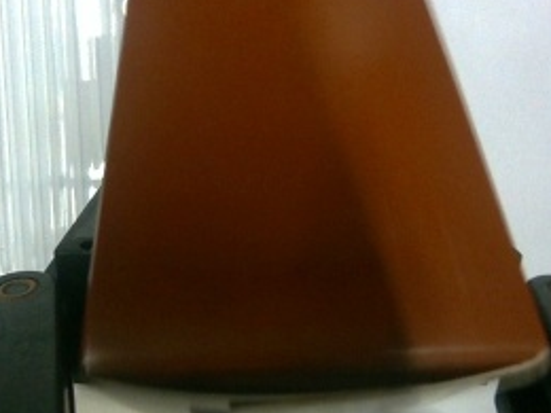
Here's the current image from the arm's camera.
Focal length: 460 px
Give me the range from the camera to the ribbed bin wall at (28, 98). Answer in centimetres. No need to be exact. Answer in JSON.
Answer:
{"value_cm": 19}
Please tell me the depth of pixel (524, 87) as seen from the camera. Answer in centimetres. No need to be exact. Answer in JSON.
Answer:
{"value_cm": 19}
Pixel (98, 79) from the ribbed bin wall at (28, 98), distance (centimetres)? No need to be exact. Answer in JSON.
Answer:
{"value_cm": 3}
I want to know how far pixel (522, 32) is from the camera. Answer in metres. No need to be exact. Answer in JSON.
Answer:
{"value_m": 0.19}
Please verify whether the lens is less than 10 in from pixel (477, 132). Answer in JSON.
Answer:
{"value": true}
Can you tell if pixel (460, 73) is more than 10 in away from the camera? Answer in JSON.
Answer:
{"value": false}
